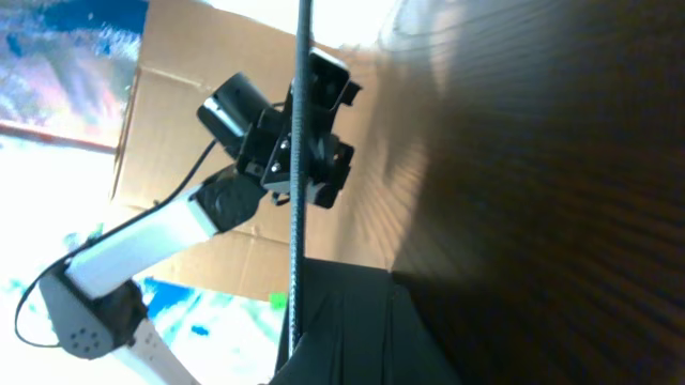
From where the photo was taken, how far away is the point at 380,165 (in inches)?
14.41

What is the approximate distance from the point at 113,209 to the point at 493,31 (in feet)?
3.630

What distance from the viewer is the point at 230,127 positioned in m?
0.367

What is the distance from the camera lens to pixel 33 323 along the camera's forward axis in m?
1.018

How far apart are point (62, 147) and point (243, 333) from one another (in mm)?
782

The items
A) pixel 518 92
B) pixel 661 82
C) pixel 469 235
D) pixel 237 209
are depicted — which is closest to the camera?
pixel 661 82

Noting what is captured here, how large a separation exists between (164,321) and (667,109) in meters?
1.298

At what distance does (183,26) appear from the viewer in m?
0.932

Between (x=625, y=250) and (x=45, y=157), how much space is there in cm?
125.2

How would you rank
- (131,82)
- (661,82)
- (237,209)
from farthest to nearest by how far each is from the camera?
(131,82), (237,209), (661,82)

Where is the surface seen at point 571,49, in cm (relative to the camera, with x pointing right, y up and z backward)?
(9.1, 5.5, -13.4)

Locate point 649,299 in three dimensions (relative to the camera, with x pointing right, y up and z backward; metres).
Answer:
(0.084, -0.030, -0.093)

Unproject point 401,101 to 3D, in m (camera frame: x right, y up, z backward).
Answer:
(0.060, 0.086, -0.333)

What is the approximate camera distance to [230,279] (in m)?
1.100

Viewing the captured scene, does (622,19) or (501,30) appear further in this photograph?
(501,30)

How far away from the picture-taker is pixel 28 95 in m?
0.925

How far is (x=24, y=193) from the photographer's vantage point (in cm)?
96.9

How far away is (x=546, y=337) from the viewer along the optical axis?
12.4 cm

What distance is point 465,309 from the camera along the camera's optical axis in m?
0.175

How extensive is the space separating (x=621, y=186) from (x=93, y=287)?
0.484 m

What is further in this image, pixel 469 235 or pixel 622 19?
pixel 469 235

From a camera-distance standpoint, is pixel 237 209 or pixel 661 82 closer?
pixel 661 82

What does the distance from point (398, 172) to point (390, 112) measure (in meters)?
0.088
